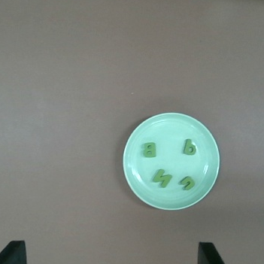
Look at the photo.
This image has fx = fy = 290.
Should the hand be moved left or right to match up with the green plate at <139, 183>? right
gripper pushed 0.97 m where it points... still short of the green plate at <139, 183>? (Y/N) N
